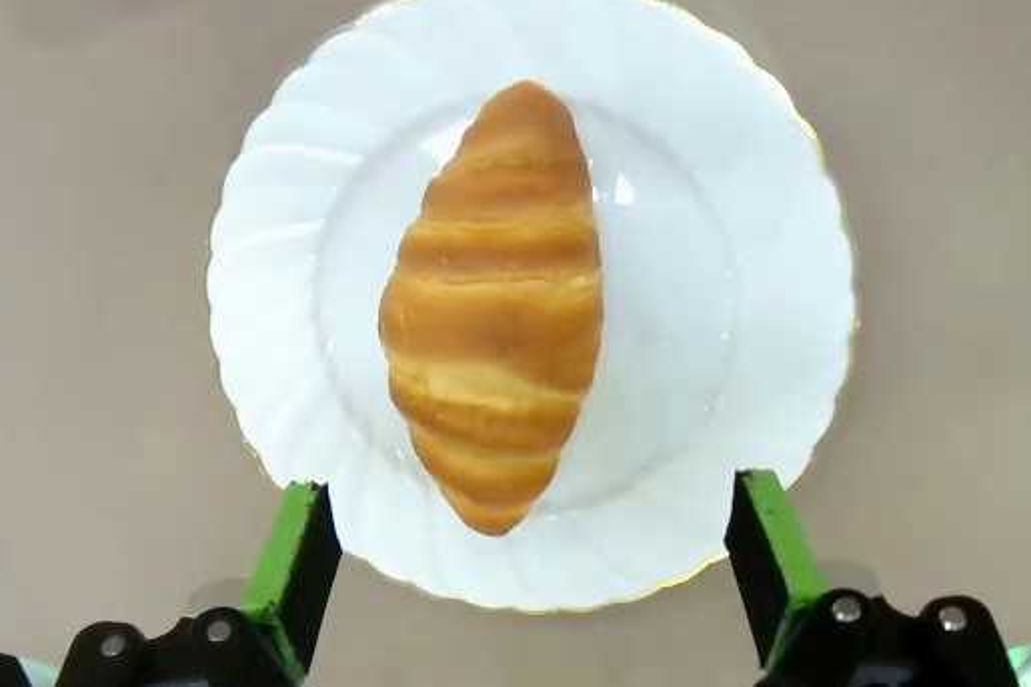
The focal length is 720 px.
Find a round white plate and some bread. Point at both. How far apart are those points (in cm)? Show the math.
Round white plate: at (737, 163), depth ≈ 21.8 cm
Bread: at (493, 305), depth ≈ 20.3 cm
Difference across the image ≈ 8.9 cm
Depth difference = 21.8 − 20.3 = 1.5 cm
Straight-line distance = √(difference across the image² + depth difference²) = √(8.9² + 1.5²) = 9.0 cm
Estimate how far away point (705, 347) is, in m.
0.236
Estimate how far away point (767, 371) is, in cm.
23.1
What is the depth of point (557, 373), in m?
0.207
